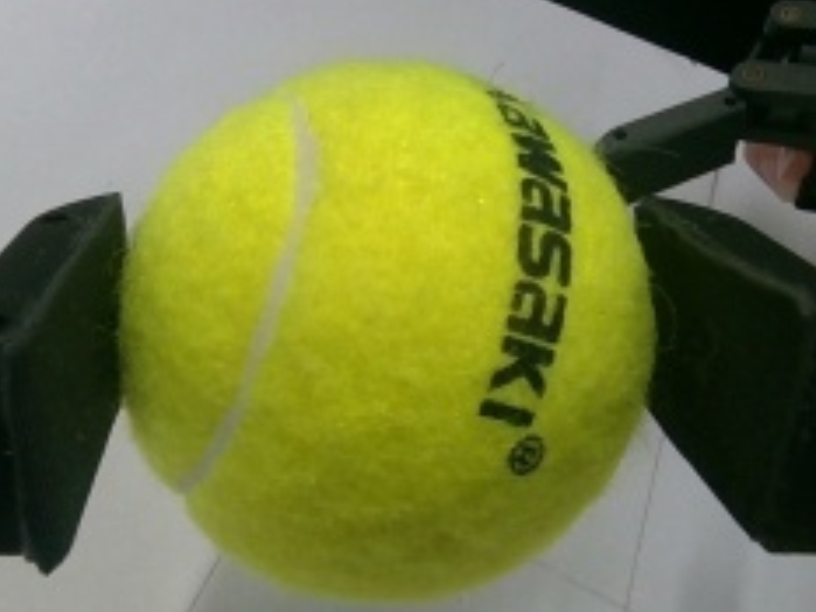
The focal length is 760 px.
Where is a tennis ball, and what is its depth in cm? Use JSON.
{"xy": [386, 323], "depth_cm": 6.4}
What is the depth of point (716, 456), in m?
0.089
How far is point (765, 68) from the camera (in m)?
0.188
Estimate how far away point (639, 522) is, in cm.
19.9
